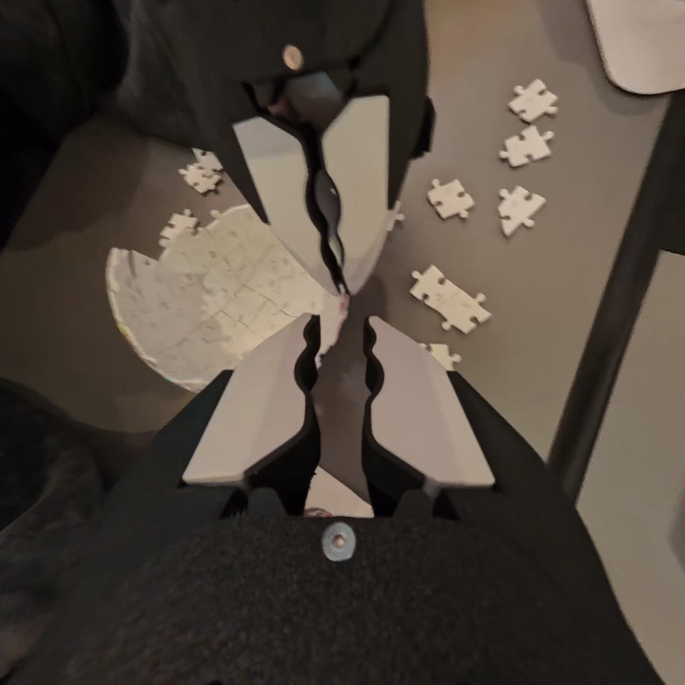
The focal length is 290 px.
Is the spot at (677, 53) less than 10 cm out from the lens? no
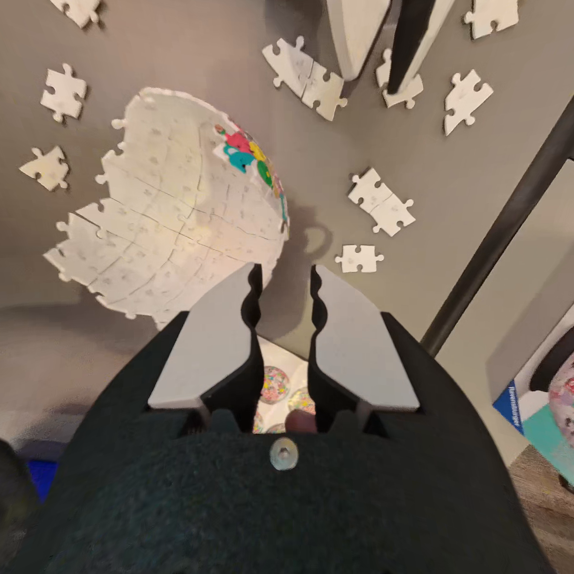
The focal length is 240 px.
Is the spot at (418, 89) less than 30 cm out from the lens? yes
